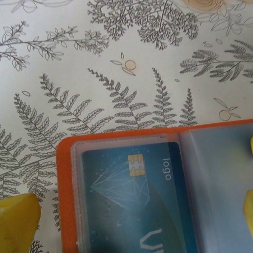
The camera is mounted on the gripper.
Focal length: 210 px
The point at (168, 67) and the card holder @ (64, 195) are 10 cm apart.
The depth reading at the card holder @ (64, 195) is 10 cm.
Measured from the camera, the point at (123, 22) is 15 cm away.
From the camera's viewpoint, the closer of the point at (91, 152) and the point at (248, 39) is the point at (91, 152).
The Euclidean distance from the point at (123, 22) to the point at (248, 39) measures 10 cm.
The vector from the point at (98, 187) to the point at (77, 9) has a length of 12 cm.
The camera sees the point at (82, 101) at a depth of 13 cm.
